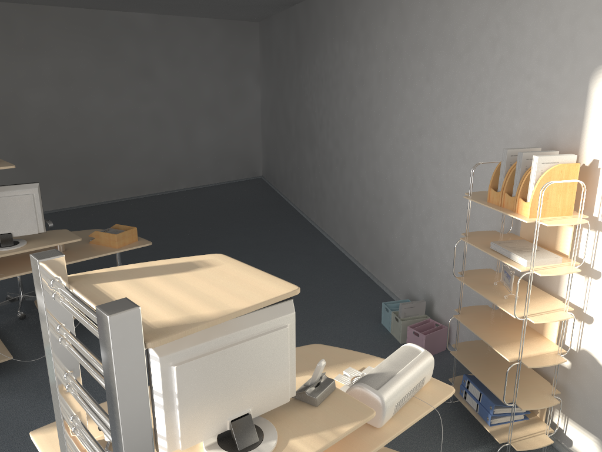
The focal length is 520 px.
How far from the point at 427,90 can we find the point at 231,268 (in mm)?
3008

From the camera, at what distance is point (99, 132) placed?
328 inches

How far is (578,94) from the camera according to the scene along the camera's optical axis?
8.70 ft

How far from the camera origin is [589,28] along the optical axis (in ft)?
8.37

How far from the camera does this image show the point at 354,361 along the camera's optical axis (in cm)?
249

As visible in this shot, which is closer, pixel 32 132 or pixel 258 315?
pixel 258 315

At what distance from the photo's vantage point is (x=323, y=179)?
22.5 feet

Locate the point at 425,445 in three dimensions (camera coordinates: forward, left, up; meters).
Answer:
(2.99, -0.72, -1.26)

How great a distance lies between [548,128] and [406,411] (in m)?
1.76

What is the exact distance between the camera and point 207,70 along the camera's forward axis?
9.41 m

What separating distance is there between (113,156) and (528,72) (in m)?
7.09

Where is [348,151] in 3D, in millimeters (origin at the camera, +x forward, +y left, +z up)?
(5854, -538, 835)

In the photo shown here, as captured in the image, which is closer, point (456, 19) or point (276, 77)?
point (456, 19)

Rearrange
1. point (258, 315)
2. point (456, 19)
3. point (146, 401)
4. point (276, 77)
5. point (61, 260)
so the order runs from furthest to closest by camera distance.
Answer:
point (276, 77) → point (456, 19) → point (258, 315) → point (61, 260) → point (146, 401)

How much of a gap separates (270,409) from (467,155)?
2509 millimetres

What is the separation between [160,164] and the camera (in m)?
9.16

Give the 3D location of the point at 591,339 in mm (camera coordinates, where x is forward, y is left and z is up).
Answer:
(2697, -1501, -585)

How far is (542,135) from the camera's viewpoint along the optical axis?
2920mm

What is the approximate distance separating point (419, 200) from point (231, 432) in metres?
3.07

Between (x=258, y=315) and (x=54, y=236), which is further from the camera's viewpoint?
(x=54, y=236)

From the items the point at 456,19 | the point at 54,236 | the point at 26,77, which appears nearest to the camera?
the point at 456,19

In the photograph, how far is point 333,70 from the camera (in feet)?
20.1

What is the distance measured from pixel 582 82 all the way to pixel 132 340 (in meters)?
2.51
